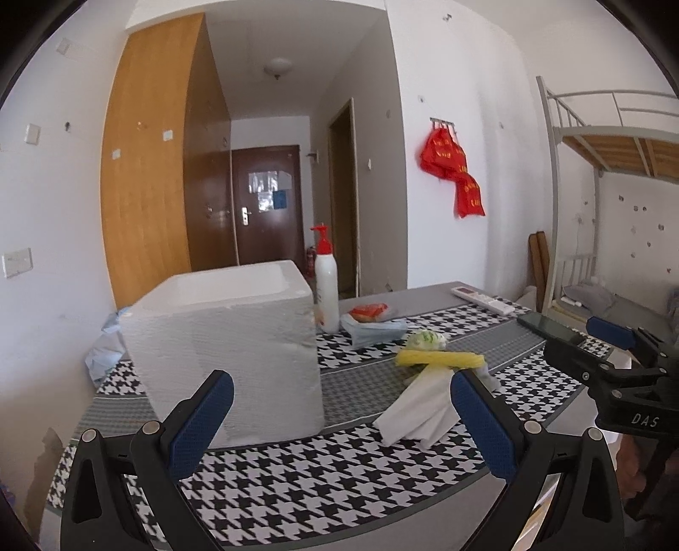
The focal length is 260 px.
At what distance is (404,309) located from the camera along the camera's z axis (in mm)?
585

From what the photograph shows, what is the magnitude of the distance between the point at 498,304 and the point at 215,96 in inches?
107.50

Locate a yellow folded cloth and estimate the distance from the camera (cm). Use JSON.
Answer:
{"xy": [439, 359], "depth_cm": 29.5}

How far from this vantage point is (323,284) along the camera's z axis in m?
0.46

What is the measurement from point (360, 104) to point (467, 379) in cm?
230.0

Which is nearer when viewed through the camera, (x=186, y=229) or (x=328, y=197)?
(x=186, y=229)

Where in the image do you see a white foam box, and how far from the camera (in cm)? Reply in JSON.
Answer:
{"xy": [229, 339], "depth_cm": 19.4}

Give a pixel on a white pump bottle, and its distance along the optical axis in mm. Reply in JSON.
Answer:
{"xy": [326, 284], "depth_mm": 462}

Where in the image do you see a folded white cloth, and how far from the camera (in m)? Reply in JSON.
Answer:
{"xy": [418, 413], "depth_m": 0.253}

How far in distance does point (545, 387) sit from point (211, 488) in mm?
429

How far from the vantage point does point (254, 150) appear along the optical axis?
3284 mm

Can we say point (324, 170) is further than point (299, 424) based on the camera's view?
Yes

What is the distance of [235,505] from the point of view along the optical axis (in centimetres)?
16.2

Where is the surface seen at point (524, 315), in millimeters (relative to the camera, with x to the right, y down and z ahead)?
(405, 46, 474)

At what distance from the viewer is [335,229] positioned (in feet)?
9.45

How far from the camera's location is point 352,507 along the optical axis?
16.8 centimetres

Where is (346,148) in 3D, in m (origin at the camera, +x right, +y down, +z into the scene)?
(0.062, -1.623, 2.577)

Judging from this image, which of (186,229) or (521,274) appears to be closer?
(186,229)

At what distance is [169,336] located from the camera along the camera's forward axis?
0.581 ft

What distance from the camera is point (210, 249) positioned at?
1.83 m

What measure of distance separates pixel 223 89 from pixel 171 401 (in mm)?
3223

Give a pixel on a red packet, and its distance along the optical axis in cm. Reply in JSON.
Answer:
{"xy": [368, 312], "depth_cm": 53.0}
